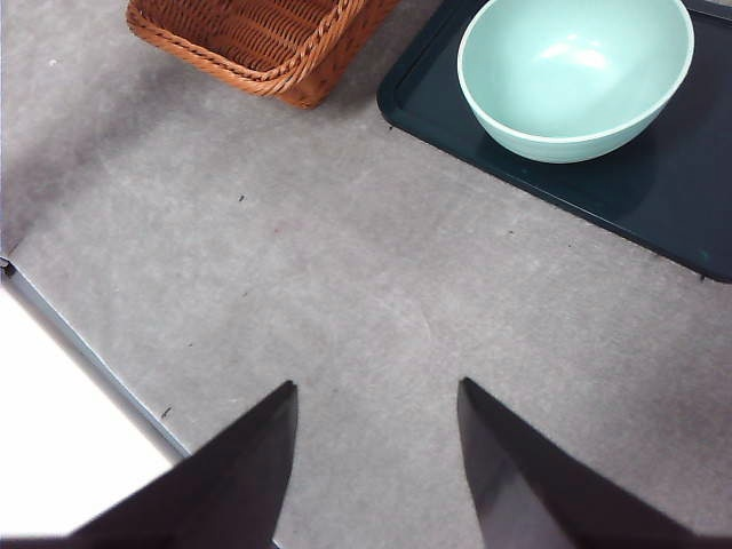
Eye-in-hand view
Q: please estimate depth for the spot at pixel <334, 490>
a) 143 mm
b) 292 mm
A: b
Q: Figure out whether the spot at pixel <548, 198> or the spot at pixel <532, 442> is nearer the camera.
a) the spot at pixel <532, 442>
b) the spot at pixel <548, 198>
A: a
Q: What's the depth to the spot at pixel <324, 434>?
a) 623 mm
b) 2604 mm
c) 1273 mm
d) 304 mm
A: d
Q: Calculate the distance from the spot at pixel <324, 434> to the spot at pixel <532, 442>.
a) 127 mm
b) 231 mm
c) 70 mm
A: b
Q: What's the distance from my viewpoint to the spot at pixel <565, 272>?
a) 298 mm
b) 571 mm
A: a
